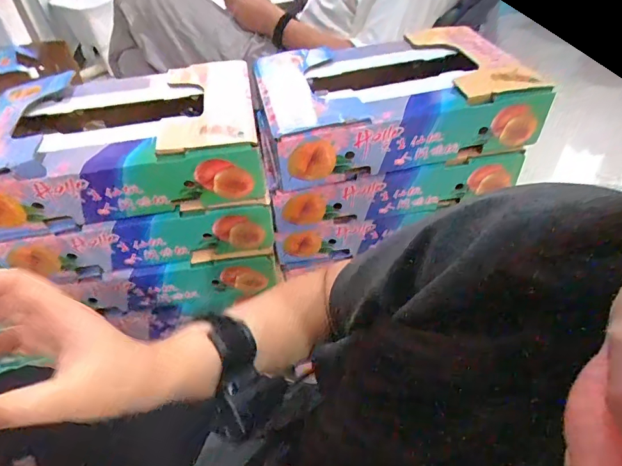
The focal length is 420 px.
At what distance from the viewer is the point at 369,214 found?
0.707 m

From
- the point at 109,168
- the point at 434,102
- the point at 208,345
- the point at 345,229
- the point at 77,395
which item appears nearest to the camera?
the point at 77,395

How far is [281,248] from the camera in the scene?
766 mm

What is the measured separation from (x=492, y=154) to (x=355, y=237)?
260mm

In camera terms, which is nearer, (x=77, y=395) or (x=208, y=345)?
(x=77, y=395)

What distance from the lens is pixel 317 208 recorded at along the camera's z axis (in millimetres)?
682

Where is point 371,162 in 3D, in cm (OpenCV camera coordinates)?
(8.8, -10.3, 61.6)

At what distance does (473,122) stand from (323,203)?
25.0 centimetres

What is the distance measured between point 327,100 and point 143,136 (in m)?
0.263

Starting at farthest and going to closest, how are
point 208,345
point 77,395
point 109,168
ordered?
point 109,168 → point 208,345 → point 77,395

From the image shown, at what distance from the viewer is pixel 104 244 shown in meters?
0.627

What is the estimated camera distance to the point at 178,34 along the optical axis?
963mm

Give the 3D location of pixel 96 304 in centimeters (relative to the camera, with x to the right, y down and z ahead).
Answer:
(-35.4, 11.8, 69.9)

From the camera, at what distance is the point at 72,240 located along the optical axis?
61.3 cm

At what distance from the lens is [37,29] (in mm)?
1907

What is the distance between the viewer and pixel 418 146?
613 mm

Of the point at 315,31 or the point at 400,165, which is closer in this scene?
the point at 400,165

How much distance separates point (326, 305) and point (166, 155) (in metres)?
0.300

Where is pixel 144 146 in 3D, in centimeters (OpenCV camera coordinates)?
(-22.2, -11.6, 56.5)

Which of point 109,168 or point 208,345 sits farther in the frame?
point 109,168

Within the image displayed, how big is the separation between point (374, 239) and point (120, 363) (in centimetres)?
54.8

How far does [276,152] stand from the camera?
22.20 inches

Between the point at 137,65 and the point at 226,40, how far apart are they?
0.264m
